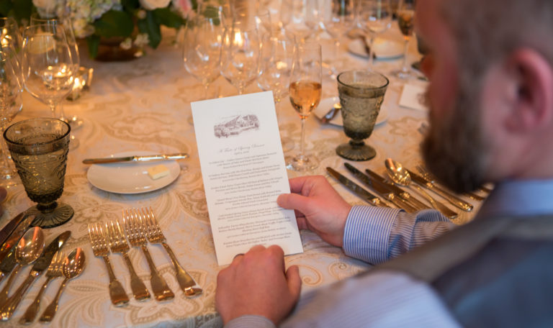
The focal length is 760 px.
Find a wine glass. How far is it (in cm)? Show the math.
Position in the image: (305, 95)
Edge pixels: (301, 170), (308, 42)
Size in the image = sqrt((308 - 301)^2 + (170 - 42)^2) = 128 px
True size: about 20.5 cm
Depth = focal length * true size / size in the image = 760 * 20.5 / 128 = 121.7 cm
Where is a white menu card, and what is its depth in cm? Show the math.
Position in the image: (243, 175)
Edge pixels: (229, 97), (256, 244)
Size in the image = sqrt((256 - 229)^2 + (244 - 97)^2) = 149 px
True size: about 20.6 cm
Depth = focal length * true size / size in the image = 760 * 20.6 / 149 = 105.1 cm
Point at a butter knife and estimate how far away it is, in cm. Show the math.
Position in the image: (137, 158)
Edge pixels: (83, 161), (187, 155)
Size in the image = sqrt((187 - 83)^2 + (161 - 155)^2) = 104 px
True size: about 16.6 cm
Depth = focal length * true size / size in the image = 760 * 16.6 / 104 = 121.3 cm
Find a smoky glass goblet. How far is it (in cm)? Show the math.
Position in the image: (42, 165)
Edge pixels: (34, 119), (52, 226)
Size in the image = sqrt((52 - 34)^2 + (226 - 119)^2) = 109 px
True size: about 14.9 cm
Depth = focal length * true size / size in the image = 760 * 14.9 / 109 = 103.9 cm
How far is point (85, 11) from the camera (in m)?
1.43
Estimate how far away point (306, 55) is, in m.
1.19
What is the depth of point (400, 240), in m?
1.01
